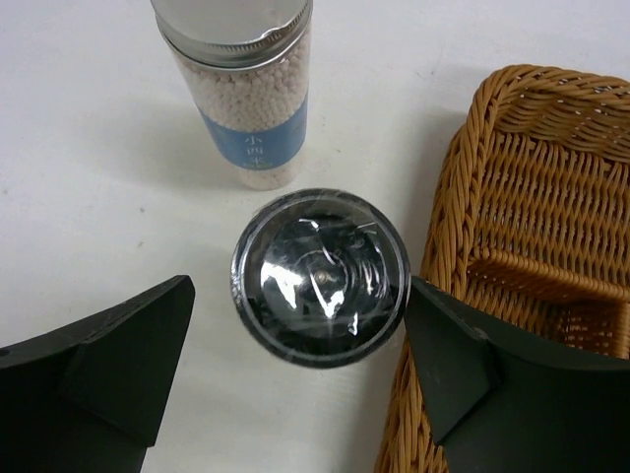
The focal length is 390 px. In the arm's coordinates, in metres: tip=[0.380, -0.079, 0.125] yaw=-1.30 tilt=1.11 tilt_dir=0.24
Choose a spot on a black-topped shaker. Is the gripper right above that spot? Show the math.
Black-topped shaker: pixel (320, 276)
Where the gripper would land: (295, 284)
Error right in the image ~ 0.009 m
Error up in the image ~ 0.001 m
Image right, in the arm's axes = (cos(yaw), sin(yaw)) = (cos(-1.30), sin(-1.30)) = (0.267, -0.964)
Image up, in the arm's axes = (-sin(yaw), cos(yaw)) = (0.964, 0.267)
Move = error right * image right + error up * image up = 0.009 * (0.267, -0.964) + 0.001 * (0.964, 0.267) = (0.003, -0.008) m
Goal = tip + move = (0.380, -0.079) + (0.003, -0.008) = (0.383, -0.087) m
Distance to move = sqrt(0.003**2 + (-0.008)**2) = 0.009 m
Lined up (within 0.02 m)? 0.009 < 0.02, so yes
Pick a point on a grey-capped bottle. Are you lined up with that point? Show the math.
Grey-capped bottle: pixel (236, 89)
Where the gripper would land: (295, 284)
Error right in the image ~ -0.024 m
Error up in the image ~ 0.075 m
Image right, in the arm's axes = (cos(yaw), sin(yaw)) = (cos(-1.30), sin(-1.30)) = (0.267, -0.964)
Image up, in the arm's axes = (-sin(yaw), cos(yaw)) = (0.964, 0.267)
Move = error right * image right + error up * image up = -0.024 * (0.267, -0.964) + 0.075 * (0.964, 0.267) = (0.066, 0.043) m
Goal = tip + move = (0.380, -0.079) + (0.066, 0.043) = (0.446, -0.036) m
Distance to move = sqrt(0.066**2 + 0.043**2) = 0.079 m
Lined up (within 0.02 m)? 0.079 >= 0.02, so no
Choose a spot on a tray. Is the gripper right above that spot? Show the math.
Tray: pixel (532, 246)
Where the gripper would land: (295, 284)
Error right in the image ~ 0.166 m
Error up in the image ~ 0.038 m
Image right, in the arm's axes = (cos(yaw), sin(yaw)) = (cos(-1.30), sin(-1.30)) = (0.267, -0.964)
Image up, in the arm's axes = (-sin(yaw), cos(yaw)) = (0.964, 0.267)
Move = error right * image right + error up * image up = 0.166 * (0.267, -0.964) + 0.038 * (0.964, 0.267) = (0.081, -0.150) m
Goal = tip + move = (0.380, -0.079) + (0.081, -0.150) = (0.461, -0.229) m
Distance to move = sqrt(0.081**2 + (-0.150)**2) = 0.170 m
Lined up (within 0.02 m)? 0.170 >= 0.02, so no
